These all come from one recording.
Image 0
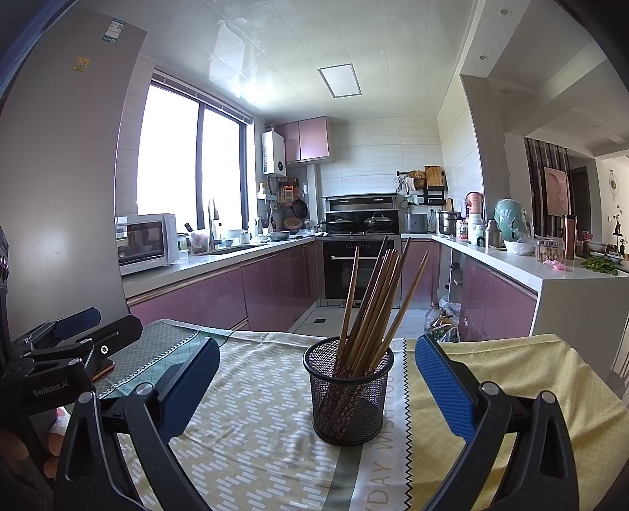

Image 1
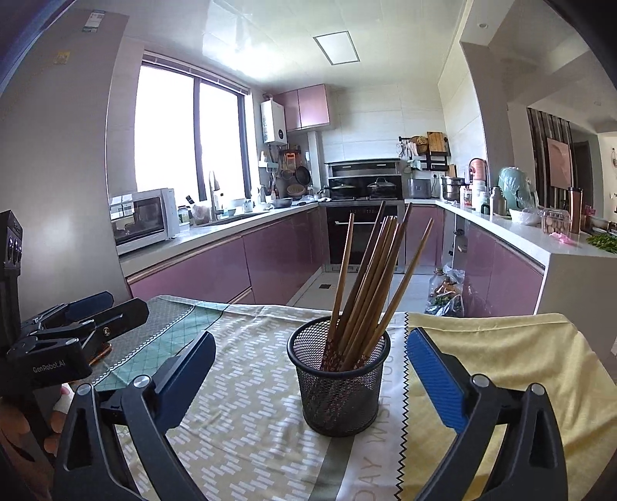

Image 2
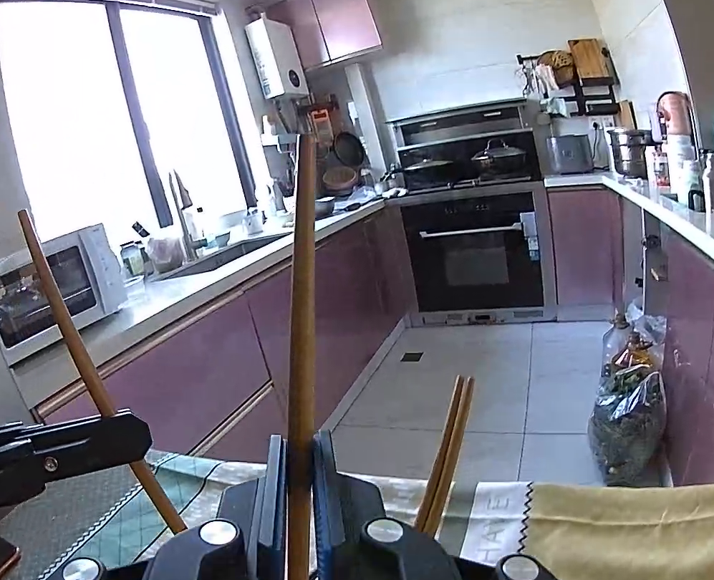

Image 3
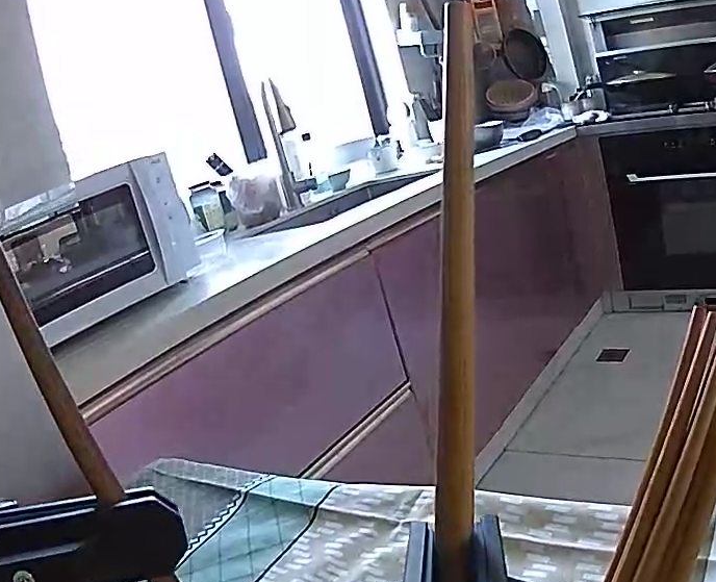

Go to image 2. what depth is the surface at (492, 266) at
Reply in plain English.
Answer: Depth: 2.38 meters.
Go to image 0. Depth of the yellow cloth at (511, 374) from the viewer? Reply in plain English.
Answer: Roughly 0.25 meters.
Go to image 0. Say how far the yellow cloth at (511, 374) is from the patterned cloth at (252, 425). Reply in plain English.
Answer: It comes to 0.38 meters.
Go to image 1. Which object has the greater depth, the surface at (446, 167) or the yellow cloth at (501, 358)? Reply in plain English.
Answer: The surface at (446, 167) is the farther one.
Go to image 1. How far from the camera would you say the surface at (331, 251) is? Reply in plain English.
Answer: Around 2.61 meters.
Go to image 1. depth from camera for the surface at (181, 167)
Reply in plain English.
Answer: Looks like 1.55 meters.
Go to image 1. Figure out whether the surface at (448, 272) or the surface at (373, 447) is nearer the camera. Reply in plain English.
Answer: It's the surface at (373, 447).
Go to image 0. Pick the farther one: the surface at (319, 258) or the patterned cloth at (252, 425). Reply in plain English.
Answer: The surface at (319, 258) is further.
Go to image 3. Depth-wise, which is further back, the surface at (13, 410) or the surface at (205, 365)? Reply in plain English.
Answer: The more distant is the surface at (205, 365).
